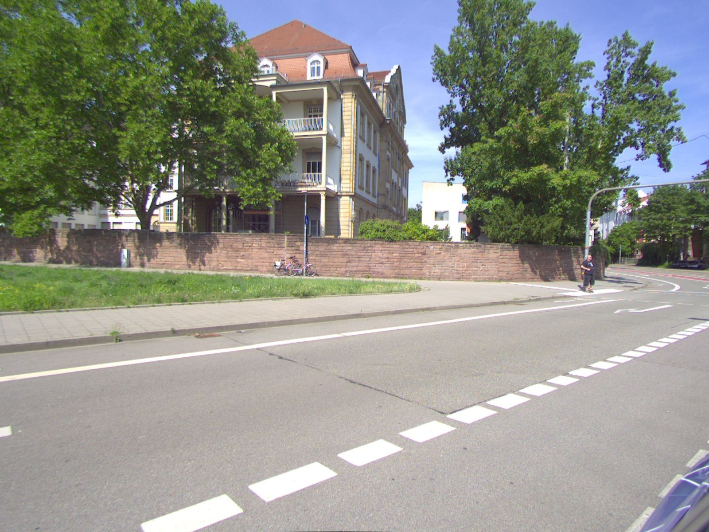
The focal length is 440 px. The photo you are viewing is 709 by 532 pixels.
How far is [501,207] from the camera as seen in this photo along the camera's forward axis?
2751 cm

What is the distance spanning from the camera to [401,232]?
84.1ft

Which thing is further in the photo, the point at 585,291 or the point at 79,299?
the point at 585,291

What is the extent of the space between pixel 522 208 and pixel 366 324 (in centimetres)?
1958

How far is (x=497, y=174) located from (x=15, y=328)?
2813cm

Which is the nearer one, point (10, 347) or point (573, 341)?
point (10, 347)

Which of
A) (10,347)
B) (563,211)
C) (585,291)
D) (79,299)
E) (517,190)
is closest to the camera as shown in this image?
(10,347)

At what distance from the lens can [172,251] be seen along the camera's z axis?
26771mm

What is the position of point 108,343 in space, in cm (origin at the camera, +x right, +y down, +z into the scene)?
(-419, 128, 740)

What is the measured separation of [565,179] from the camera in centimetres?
2562

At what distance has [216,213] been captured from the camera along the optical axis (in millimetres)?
37658

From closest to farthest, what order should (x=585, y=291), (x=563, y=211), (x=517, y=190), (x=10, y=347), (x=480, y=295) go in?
(x=10, y=347), (x=480, y=295), (x=585, y=291), (x=517, y=190), (x=563, y=211)

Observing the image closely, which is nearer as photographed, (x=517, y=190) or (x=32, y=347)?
(x=32, y=347)

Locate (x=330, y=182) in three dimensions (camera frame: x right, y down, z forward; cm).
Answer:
(-201, -676, 3699)

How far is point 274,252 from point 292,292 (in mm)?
11934

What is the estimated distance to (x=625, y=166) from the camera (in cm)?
2745

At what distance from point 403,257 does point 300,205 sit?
15.8 metres

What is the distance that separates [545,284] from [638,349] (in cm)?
1860

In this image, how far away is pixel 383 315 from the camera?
11.9 metres

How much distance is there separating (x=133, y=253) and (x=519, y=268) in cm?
2433

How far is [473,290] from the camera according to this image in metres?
19.5

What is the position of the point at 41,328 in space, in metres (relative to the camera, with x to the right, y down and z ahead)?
(-5.69, 1.09, 7.84)

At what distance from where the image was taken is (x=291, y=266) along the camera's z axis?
25.3 m
